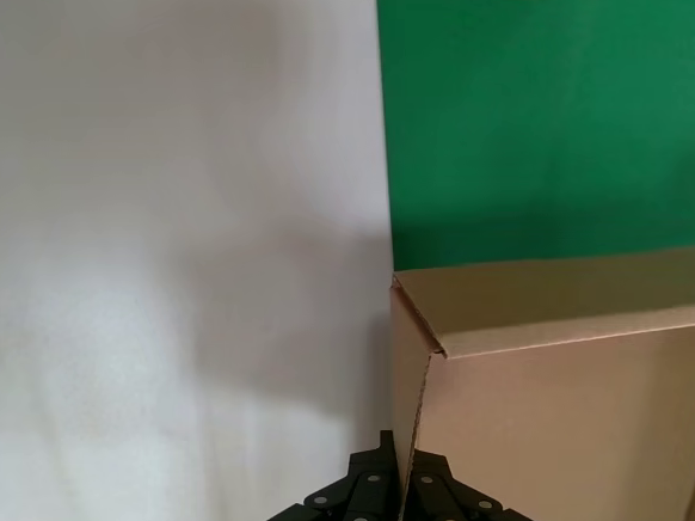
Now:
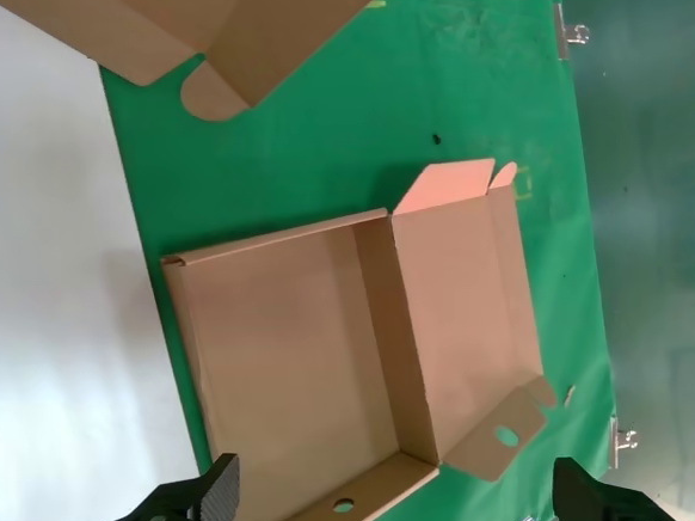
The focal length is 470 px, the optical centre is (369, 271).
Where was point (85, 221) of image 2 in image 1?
[312, 132]
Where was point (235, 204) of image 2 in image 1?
[530, 126]
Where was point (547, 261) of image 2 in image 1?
out of view
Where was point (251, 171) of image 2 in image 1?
[563, 70]
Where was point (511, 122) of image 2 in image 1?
out of view
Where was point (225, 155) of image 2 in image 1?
[530, 37]
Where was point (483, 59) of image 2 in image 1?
out of view
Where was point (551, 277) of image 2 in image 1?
out of view
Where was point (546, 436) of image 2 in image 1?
out of view
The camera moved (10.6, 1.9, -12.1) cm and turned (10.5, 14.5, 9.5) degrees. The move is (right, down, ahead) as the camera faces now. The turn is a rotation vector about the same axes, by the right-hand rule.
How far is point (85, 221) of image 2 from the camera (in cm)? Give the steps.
Same point in image 1: (312, 132)
Lens distortion: small
With the camera's turn undone = (312, 132) rotated by (-10.5, -14.5, -9.5) degrees = (173, 237)
Disparity in x = 173 − 85 = 88 px
Pixels from centre = 173 − 369 = -196 px
Depth = (focal length × move right − pixels from centre × move ahead) / disparity = (470 × 10.6 − (-196) × (-12.1)) / 88 = (4982 − 2371.6) / 88 = 2610.4 / 88 = 29.7 cm
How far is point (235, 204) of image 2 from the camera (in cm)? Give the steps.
Same point in image 1: (530, 126)
Lens distortion: small
With the camera's turn undone = (530, 126) rotated by (-10.5, -14.5, -9.5) degrees = (385, 208)
Disparity in x = 385 − 235 = 150 px
Pixels from centre = 385 − 369 = 16 px
Depth = (focal length × move right − pixels from centre × move ahead) / disparity = (470 × 10.6 − 16 × (-12.1)) / 150 = (4982 − (-193.6)) / 150 = 5175.6 / 150 = 34.5 cm
